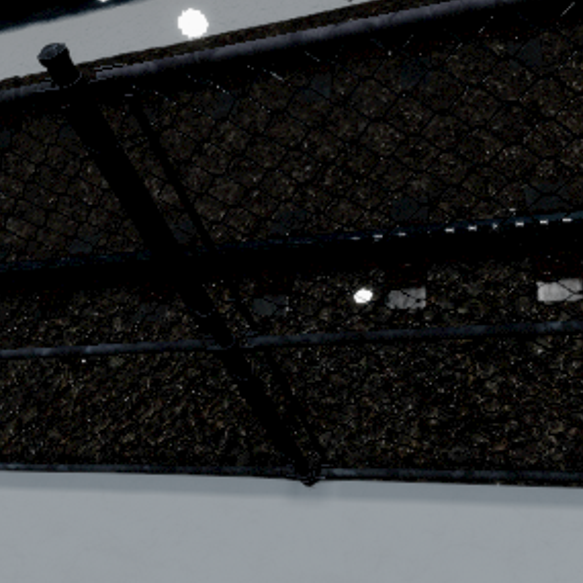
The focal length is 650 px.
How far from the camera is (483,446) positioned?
2.84m

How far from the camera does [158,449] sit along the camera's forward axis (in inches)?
120

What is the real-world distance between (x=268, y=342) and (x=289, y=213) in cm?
194

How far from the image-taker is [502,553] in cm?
259

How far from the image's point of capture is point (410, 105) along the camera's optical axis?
14.3ft

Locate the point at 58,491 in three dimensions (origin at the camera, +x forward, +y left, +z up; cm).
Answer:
(336, 118, -101)

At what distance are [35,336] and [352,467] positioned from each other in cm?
211

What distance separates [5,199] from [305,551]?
3.68 m

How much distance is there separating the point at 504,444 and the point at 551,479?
241 millimetres

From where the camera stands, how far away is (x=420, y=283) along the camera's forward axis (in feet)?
10.8

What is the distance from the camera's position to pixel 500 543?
2.61 m

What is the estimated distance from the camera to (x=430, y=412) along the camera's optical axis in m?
2.98

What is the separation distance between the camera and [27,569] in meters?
3.11

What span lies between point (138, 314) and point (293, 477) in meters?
1.40

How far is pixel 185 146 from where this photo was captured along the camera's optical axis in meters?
4.80

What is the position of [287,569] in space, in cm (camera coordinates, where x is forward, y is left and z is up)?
(277, 2, -114)

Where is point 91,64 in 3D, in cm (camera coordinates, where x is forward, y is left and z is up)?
(631, 197, 225)

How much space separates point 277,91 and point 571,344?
2.97m
